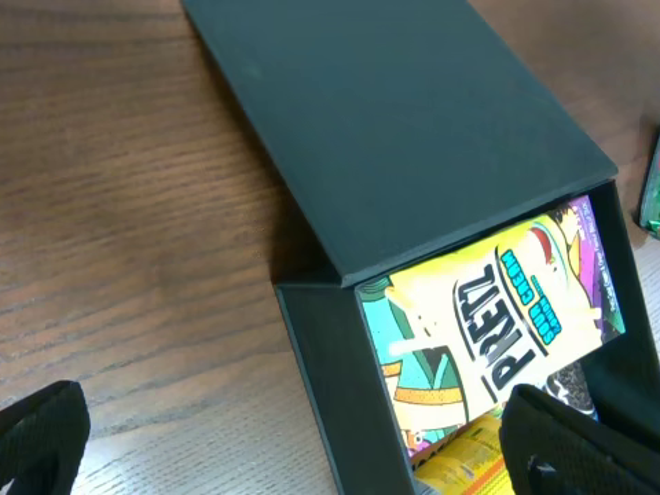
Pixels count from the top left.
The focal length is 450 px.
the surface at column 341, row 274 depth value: 18.4 centimetres
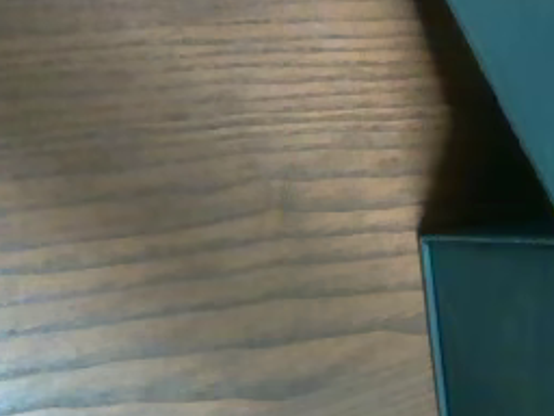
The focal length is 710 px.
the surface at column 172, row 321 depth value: 24.8 centimetres
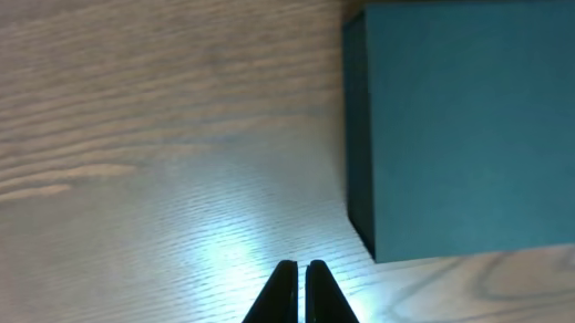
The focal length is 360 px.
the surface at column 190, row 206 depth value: 33.7 centimetres
